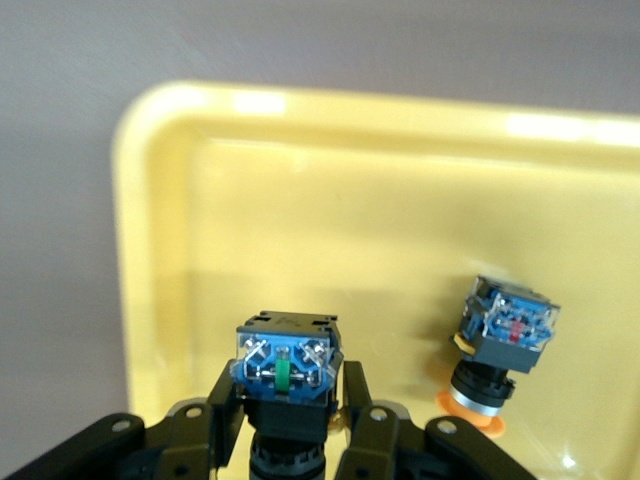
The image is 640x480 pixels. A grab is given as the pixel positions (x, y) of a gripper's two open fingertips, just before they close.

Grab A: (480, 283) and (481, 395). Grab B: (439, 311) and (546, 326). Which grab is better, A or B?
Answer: B

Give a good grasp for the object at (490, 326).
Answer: [[431, 367], [514, 377]]

